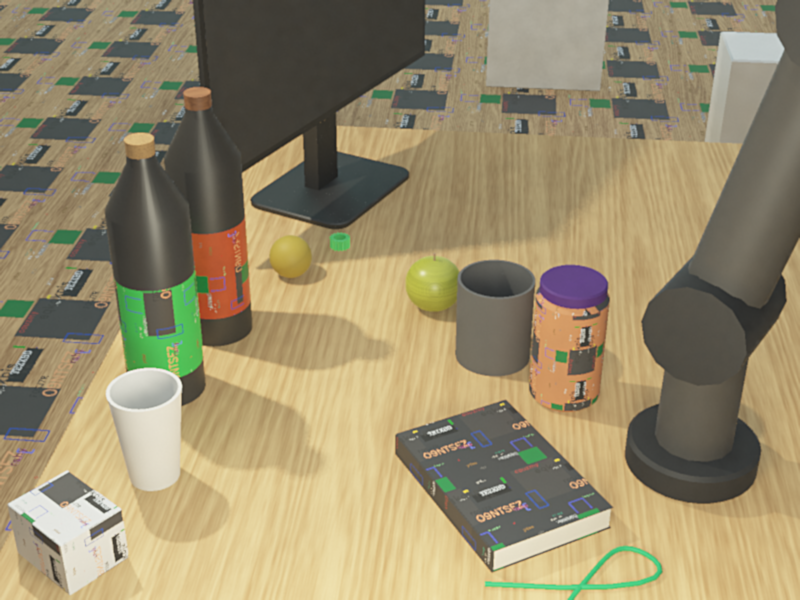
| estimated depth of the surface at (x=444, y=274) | 1.51 m |
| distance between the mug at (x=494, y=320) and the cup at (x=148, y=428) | 0.42 m |
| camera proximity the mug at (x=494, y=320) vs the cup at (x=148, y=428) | The cup |
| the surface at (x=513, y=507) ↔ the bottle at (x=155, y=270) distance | 0.44 m |
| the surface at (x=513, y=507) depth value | 1.19 m |
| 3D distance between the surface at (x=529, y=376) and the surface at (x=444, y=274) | 0.18 m |
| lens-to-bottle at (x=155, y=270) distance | 1.28 m |
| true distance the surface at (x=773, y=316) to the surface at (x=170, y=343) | 0.63 m |
